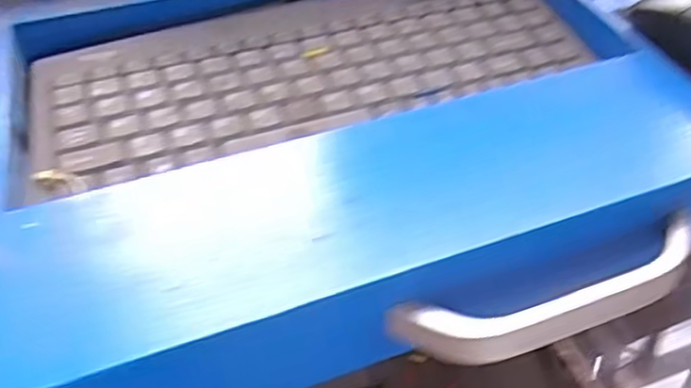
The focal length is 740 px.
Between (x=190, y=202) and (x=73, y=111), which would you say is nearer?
(x=190, y=202)

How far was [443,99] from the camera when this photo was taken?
392mm

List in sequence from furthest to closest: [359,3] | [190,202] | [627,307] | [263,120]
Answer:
[359,3]
[263,120]
[190,202]
[627,307]

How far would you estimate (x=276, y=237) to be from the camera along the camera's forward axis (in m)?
0.347

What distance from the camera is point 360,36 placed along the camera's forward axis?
1.448 ft

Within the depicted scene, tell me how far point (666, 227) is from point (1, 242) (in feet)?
0.866

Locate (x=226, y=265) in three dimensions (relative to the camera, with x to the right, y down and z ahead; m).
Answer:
(-0.048, 0.030, 0.334)

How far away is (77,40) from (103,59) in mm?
25

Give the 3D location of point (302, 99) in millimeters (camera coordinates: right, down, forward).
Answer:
(-20, -50, 402)

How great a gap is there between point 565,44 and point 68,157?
0.270 metres

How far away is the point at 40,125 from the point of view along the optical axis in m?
0.409

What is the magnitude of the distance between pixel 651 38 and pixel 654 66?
0.028 metres

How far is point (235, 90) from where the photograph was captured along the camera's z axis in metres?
0.410

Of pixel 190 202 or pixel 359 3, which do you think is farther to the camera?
pixel 359 3

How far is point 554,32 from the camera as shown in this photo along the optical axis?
16.93 inches

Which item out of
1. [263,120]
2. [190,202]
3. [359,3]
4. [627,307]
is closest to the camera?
[627,307]

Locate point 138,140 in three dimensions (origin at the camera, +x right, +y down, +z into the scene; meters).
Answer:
(-0.098, -0.026, 0.390)

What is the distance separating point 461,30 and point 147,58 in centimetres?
17.9

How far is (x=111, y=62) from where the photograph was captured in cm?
44.1

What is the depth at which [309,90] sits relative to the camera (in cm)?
40.6

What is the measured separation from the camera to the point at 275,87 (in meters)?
0.409

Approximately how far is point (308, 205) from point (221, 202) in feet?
0.127

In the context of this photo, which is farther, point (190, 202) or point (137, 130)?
point (137, 130)
